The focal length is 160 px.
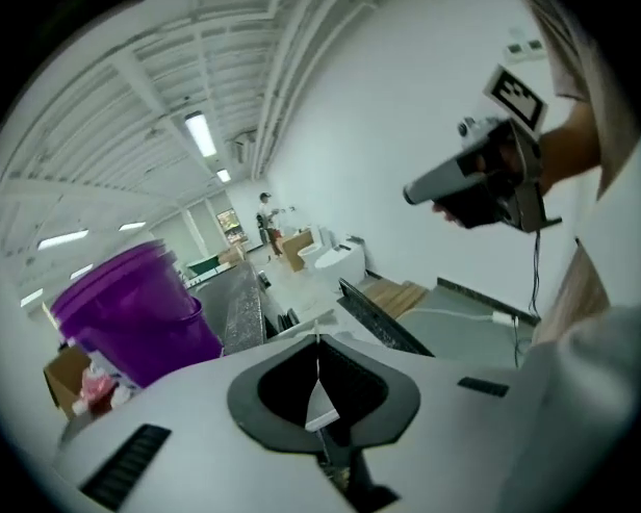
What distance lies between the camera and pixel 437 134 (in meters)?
0.75

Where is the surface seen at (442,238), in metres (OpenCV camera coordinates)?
(0.972, -0.143, 1.075)

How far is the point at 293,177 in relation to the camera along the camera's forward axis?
2.98 meters

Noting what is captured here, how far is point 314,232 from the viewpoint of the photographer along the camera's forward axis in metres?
2.72

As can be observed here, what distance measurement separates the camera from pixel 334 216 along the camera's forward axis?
239.5cm

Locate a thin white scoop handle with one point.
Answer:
(322,401)

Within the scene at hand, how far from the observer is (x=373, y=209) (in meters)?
1.64

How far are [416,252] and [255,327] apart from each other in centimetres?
153.5

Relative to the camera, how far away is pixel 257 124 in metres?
2.23

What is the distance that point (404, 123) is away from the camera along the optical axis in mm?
888

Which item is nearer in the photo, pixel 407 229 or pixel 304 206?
pixel 407 229

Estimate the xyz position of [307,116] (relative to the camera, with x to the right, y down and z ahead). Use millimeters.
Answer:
(-155, -1887, 1689)

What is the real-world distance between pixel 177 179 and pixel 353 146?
3.87m

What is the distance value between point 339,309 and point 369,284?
189.6cm

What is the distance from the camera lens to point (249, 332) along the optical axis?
19.9cm

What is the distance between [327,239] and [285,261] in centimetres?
146.5

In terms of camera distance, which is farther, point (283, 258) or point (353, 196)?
point (283, 258)

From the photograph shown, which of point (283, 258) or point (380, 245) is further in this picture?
point (283, 258)

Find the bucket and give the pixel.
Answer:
[137,315]
